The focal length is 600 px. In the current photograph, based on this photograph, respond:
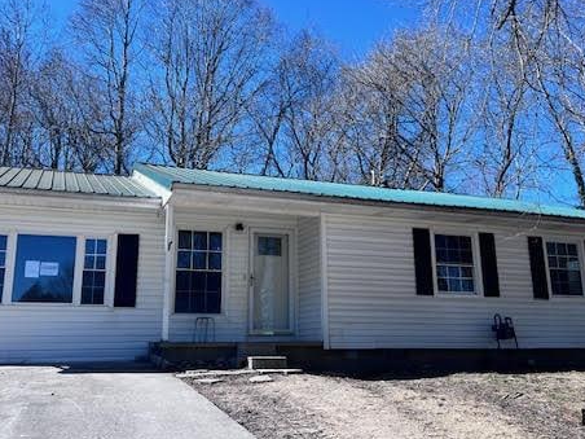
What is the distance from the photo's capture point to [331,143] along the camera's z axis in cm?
2482

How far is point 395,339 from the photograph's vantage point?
34.7 ft

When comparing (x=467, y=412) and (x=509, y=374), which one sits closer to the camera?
(x=467, y=412)

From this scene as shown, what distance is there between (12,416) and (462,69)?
5.70m

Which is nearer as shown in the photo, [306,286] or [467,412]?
[467,412]

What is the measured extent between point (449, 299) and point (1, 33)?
1845 cm

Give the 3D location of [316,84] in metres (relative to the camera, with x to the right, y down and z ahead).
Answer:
(1.05, -5.89, 25.95)

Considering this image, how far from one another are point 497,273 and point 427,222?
1.84 meters

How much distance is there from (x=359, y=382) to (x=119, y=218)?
514cm

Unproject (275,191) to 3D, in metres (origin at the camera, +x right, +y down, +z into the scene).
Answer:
(-0.28, -0.47, 9.76)

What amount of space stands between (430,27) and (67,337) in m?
7.66

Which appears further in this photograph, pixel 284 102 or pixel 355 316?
pixel 284 102

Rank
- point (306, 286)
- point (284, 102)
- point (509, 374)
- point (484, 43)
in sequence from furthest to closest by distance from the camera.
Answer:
1. point (284, 102)
2. point (306, 286)
3. point (509, 374)
4. point (484, 43)

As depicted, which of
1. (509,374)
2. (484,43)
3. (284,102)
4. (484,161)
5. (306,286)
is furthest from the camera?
(284,102)

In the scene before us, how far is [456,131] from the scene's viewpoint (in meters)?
17.9

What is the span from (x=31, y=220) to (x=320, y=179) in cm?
1587

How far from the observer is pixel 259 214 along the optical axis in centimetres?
1144

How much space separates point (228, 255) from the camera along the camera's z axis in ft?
37.0

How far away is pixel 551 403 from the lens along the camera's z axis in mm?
6787

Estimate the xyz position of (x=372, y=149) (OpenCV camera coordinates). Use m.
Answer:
(3.18, -2.80, 23.79)

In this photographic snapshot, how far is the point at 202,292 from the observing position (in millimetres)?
11018

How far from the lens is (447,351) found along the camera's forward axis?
10919 mm

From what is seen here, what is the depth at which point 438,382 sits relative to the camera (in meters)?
8.30
